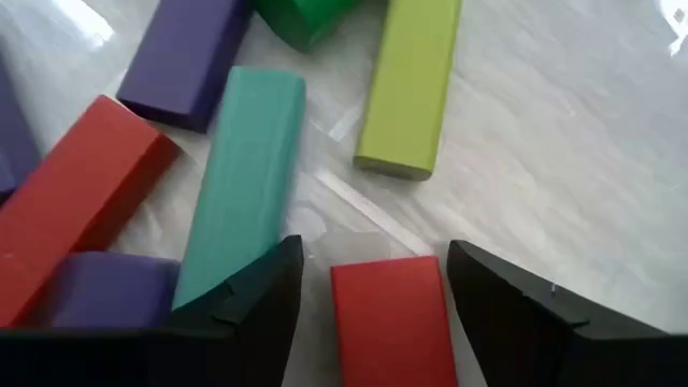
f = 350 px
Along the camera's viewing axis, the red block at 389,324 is 9.6 cm out.
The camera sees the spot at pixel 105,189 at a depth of 10.4 cm.
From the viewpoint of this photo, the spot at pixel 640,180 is 12.3 cm away.
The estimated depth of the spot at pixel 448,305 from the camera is 11.3 cm.
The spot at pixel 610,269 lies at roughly 11.7 cm from the camera.
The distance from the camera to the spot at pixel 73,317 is 9.2 cm.
